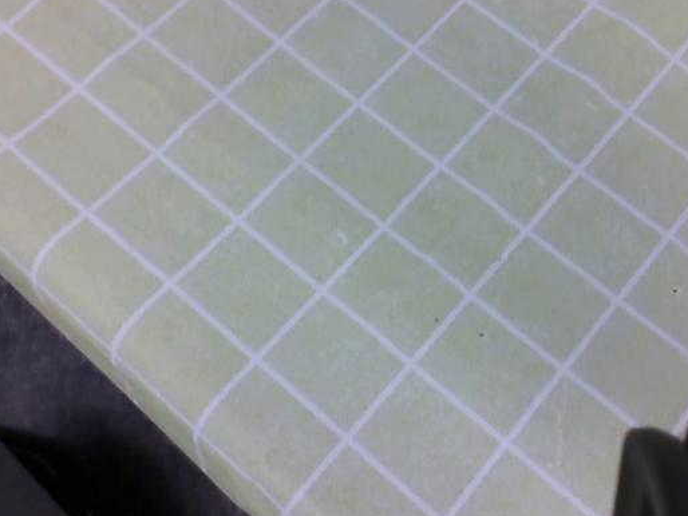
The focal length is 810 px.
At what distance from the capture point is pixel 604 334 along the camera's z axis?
0.335 m

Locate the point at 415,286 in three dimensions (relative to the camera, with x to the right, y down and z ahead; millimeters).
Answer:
(30, 12, 339)

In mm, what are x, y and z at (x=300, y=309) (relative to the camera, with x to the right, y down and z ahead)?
(-18, 21, 333)

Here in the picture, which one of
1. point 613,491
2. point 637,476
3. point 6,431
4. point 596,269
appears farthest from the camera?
point 6,431

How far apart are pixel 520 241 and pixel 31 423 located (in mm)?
942

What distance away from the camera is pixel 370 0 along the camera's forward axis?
39.1cm

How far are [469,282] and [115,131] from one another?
167 millimetres

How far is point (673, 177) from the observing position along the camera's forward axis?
36.4 centimetres

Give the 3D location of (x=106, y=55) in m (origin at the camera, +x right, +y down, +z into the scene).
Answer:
(-0.107, -0.092, 0.373)

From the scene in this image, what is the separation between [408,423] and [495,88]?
16.1cm

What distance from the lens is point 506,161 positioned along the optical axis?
36.3 centimetres

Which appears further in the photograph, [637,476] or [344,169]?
[344,169]

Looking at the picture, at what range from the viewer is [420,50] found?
15.05 inches

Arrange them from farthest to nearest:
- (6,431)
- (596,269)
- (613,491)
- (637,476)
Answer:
(6,431) → (596,269) → (613,491) → (637,476)

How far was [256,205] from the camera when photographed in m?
0.349

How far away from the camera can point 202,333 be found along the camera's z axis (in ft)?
1.073

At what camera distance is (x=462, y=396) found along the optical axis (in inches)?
12.71

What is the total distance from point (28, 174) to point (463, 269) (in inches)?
7.42

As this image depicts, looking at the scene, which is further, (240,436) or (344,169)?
(344,169)

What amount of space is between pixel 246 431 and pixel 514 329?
116 mm

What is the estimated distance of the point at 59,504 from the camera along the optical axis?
3.236ft

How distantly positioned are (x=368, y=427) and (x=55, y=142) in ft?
0.595

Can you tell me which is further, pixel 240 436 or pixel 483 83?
pixel 483 83
